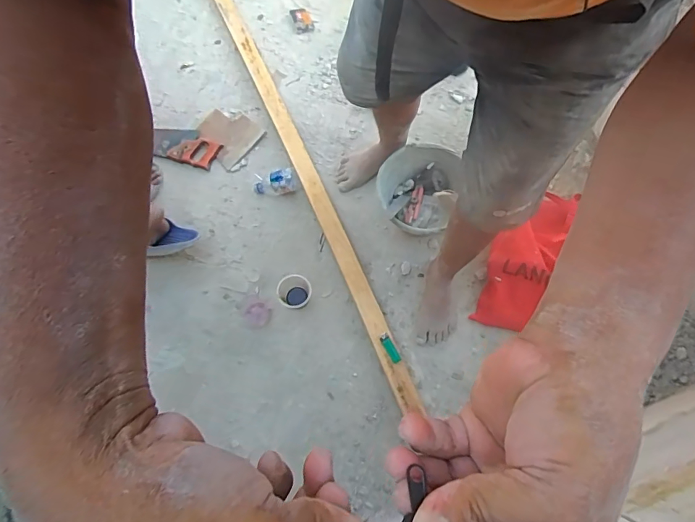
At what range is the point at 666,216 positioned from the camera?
21.8 cm

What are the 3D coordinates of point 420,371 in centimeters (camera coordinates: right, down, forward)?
(19.7, 29.4, 114.6)

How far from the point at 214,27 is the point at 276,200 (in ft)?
2.392

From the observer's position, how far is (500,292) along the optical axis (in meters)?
1.139

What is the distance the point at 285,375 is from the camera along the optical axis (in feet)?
3.824

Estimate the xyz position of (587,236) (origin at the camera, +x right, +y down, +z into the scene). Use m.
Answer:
(0.132, -0.013, 0.232)

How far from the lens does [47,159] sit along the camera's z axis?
18.6 cm

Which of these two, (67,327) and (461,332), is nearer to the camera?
(67,327)

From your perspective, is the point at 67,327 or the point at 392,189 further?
the point at 392,189

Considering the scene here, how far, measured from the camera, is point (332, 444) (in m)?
1.100

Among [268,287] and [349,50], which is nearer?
[349,50]

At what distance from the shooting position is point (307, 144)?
1322 millimetres

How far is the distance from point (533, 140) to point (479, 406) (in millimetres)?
498

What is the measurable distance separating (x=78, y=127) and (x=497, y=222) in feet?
2.275

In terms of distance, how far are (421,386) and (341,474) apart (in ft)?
0.962

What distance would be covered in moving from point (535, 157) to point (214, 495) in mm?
621

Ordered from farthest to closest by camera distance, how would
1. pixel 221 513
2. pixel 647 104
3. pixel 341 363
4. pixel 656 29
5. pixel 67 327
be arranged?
1. pixel 341 363
2. pixel 656 29
3. pixel 647 104
4. pixel 67 327
5. pixel 221 513

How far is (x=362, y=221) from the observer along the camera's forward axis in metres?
1.264

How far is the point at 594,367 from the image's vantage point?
17.8 centimetres

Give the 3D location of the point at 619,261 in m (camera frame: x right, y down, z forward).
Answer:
(0.136, 0.001, 0.211)

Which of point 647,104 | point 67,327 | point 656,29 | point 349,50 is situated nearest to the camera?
point 67,327

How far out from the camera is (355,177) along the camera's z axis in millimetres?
1285

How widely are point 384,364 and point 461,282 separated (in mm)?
315
